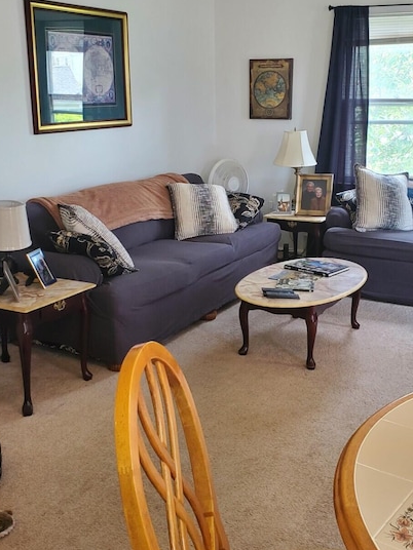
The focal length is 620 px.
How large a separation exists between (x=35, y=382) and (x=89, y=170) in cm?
172

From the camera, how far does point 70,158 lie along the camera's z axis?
14.0 feet

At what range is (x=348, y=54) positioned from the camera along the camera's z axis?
5.14 metres

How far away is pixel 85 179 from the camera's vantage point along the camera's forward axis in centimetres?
441

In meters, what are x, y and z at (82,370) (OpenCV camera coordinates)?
(-0.65, 0.50, 3.33)

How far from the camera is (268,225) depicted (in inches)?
193

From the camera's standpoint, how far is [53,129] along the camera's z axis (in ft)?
13.3

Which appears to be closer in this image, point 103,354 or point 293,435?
point 293,435

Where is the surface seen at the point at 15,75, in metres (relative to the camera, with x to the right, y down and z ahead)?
(-1.14, -1.19, 3.75)

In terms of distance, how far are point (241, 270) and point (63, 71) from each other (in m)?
1.79

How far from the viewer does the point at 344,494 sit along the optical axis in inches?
45.2

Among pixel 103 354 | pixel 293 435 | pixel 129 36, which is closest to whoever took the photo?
pixel 293 435

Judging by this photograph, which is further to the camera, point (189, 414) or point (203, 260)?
point (203, 260)

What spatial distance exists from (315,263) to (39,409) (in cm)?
192

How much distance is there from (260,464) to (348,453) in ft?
4.40

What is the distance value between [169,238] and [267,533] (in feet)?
8.89

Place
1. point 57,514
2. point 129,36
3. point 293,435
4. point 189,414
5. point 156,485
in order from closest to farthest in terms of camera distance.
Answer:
1. point 156,485
2. point 189,414
3. point 57,514
4. point 293,435
5. point 129,36

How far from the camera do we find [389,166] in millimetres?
5314

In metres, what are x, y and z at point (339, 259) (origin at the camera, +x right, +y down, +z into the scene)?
(0.98, -0.12, 4.55)

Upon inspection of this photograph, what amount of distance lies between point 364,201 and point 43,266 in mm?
2516

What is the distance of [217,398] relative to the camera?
3106mm

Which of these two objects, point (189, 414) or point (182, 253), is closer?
point (189, 414)

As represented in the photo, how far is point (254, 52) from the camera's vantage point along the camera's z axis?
18.4ft
